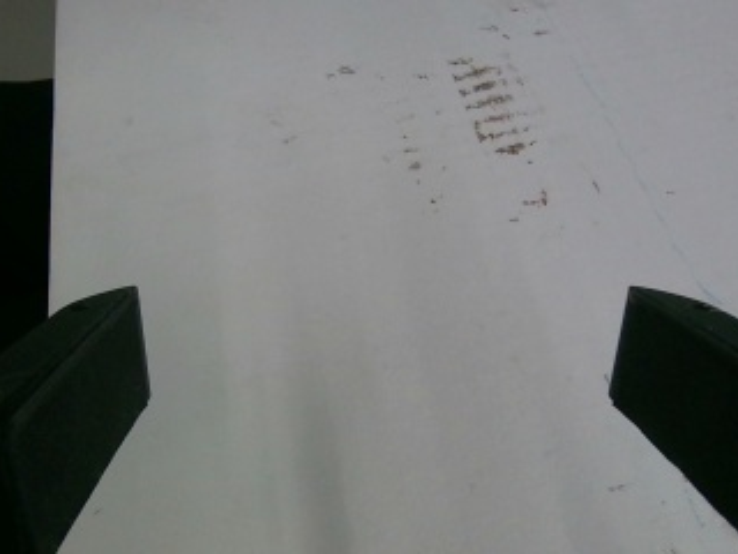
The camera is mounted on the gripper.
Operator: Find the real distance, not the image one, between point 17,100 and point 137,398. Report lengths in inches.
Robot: 16.8 in
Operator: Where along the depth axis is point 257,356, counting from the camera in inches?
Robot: 8.5 in
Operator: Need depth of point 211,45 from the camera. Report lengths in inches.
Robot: 11.2 in
